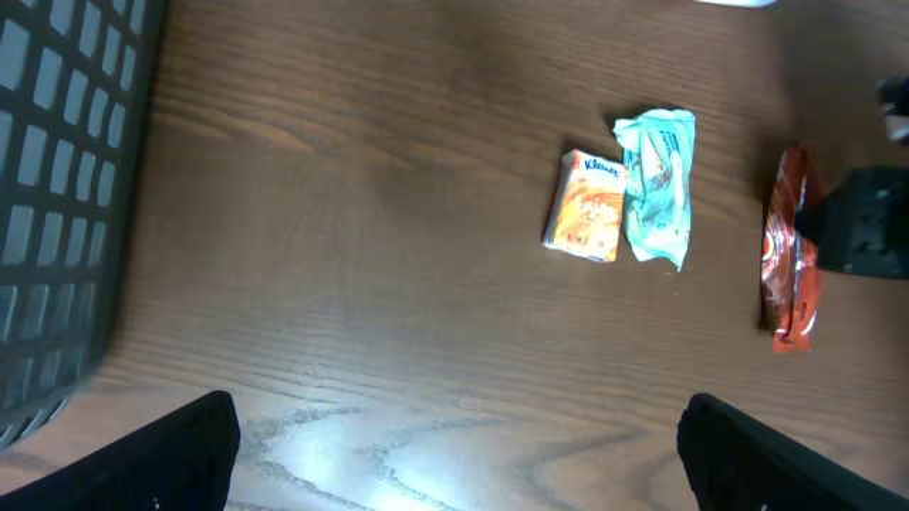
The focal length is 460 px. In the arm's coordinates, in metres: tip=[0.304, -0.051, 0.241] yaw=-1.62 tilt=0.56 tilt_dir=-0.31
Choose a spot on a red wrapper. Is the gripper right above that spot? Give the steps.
Red wrapper: pixel (790, 274)
Where the gripper would land: (401, 329)
Error right in the image ~ 0.309 m
Error up in the image ~ 0.045 m
Image right, in the arm's axes = (cos(yaw), sin(yaw)) = (cos(-1.62), sin(-1.62)) = (-0.049, -0.999)
Image up, in the arm's axes = (-sin(yaw), cos(yaw)) = (0.999, -0.049)
Move = error right * image right + error up * image up = 0.309 * (-0.049, -0.999) + 0.045 * (0.999, -0.049) = (0.030, -0.311) m
Target = tip + move = (0.304, -0.051) + (0.030, -0.311) = (0.334, -0.362) m
Distance to move = sqrt(0.030**2 + (-0.311)**2) = 0.312 m
Lined up (within 0.02 m)? 0.312 >= 0.02, so no
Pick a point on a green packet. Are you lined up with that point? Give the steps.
Green packet: pixel (655, 136)
Where the gripper would land: (401, 329)
Error right in the image ~ 0.178 m
Error up in the image ~ 0.143 m
Image right, in the arm's axes = (cos(yaw), sin(yaw)) = (cos(-1.62), sin(-1.62)) = (-0.049, -0.999)
Image up, in the arm's axes = (-sin(yaw), cos(yaw)) = (0.999, -0.049)
Move = error right * image right + error up * image up = 0.178 * (-0.049, -0.999) + 0.143 * (0.999, -0.049) = (0.134, -0.185) m
Target = tip + move = (0.304, -0.051) + (0.134, -0.185) = (0.438, -0.236) m
Distance to move = sqrt(0.134**2 + (-0.185)**2) = 0.228 m
Lined up (within 0.02 m)? 0.228 >= 0.02, so no
